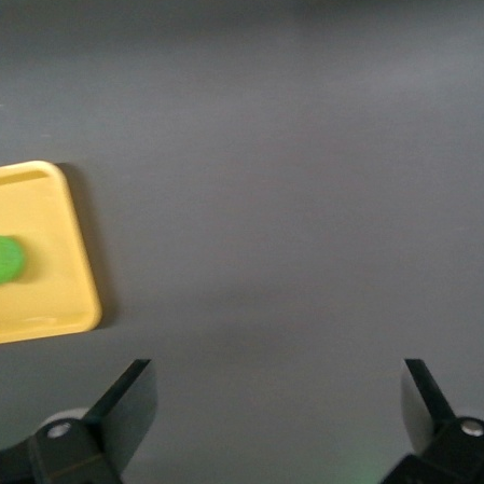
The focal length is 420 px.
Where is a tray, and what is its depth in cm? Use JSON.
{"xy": [58, 279], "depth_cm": 64.2}
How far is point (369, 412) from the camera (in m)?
0.644
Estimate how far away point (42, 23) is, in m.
0.578
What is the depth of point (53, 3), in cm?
57.2
